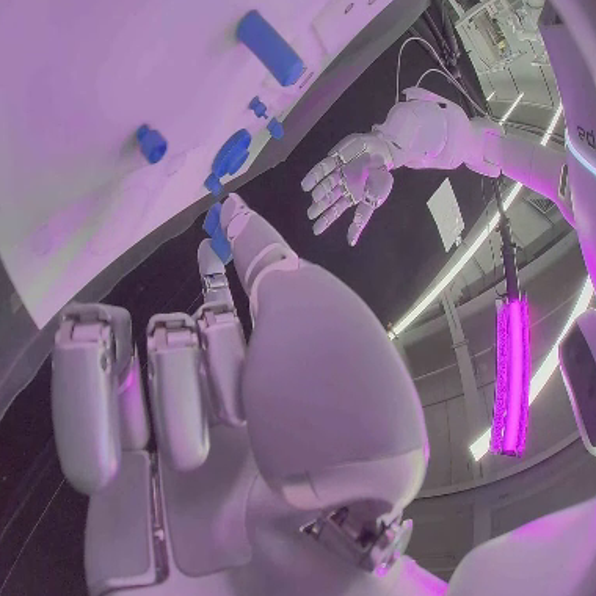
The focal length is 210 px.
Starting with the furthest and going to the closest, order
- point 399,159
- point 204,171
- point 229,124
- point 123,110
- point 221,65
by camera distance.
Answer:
1. point 399,159
2. point 204,171
3. point 229,124
4. point 221,65
5. point 123,110

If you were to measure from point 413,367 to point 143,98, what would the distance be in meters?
3.462

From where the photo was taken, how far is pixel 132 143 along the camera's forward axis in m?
0.074

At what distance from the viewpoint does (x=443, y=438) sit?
7.341 ft

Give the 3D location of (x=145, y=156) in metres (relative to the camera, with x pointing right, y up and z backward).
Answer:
(-0.072, 0.055, -0.075)

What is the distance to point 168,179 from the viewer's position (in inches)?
6.32

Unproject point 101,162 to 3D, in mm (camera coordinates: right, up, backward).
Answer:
(-90, 51, -62)

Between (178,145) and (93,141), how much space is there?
3.10 inches

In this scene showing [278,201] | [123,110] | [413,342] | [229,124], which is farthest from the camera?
[413,342]

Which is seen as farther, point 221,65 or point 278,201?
point 278,201

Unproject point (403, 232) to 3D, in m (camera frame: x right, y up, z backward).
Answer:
(0.618, 0.293, -1.135)

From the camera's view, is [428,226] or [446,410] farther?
[446,410]

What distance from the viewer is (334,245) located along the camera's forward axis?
1124mm

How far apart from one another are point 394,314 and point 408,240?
387 mm

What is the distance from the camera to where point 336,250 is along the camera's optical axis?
44.58 inches

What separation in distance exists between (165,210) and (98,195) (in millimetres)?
135

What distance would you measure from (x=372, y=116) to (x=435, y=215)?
737 mm

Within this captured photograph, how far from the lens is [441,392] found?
2.483m

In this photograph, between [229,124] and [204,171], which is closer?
[229,124]

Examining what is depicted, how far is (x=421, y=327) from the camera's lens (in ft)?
9.920

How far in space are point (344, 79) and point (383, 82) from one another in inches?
12.25

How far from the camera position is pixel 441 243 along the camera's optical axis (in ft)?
3.870

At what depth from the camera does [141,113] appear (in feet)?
0.214
